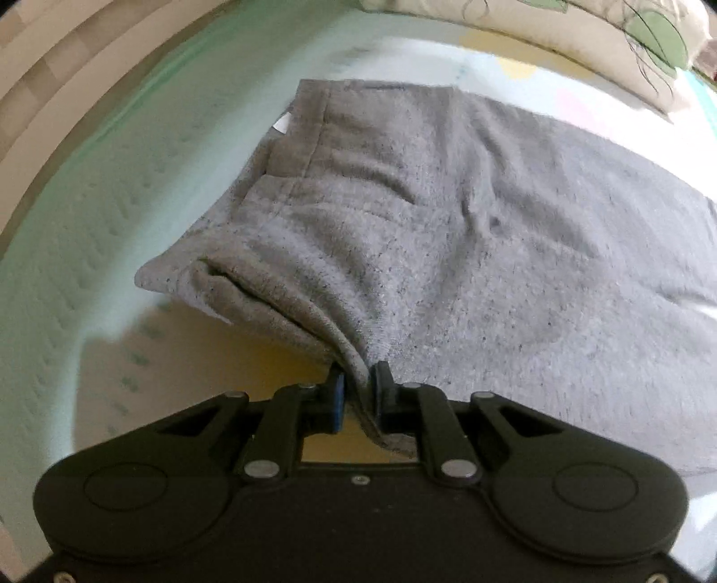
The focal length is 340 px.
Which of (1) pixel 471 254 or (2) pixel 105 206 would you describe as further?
(2) pixel 105 206

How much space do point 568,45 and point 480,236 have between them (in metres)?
0.500

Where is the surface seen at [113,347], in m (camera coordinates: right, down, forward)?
(-0.229, 0.047, 0.238)

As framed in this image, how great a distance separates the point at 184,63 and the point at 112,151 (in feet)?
0.756

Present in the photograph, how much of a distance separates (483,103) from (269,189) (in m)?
0.267

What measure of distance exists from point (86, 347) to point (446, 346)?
32.6 centimetres

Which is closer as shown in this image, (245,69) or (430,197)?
(430,197)

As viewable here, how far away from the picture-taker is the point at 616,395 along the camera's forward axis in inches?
8.38

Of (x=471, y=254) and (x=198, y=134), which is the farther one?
(x=198, y=134)

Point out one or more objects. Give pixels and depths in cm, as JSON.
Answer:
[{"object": "pale green bed sheet", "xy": [112, 215], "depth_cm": 29.8}]

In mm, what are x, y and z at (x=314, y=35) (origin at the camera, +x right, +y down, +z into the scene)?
(-86, -438, 433)

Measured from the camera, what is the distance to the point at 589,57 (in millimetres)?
376

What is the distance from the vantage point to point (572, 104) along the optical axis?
358 mm

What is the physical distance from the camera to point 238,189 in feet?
0.936

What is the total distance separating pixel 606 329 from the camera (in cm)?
23.1

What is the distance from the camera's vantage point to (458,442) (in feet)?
0.227

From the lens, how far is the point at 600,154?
12.35 inches

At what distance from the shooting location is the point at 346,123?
0.978 feet
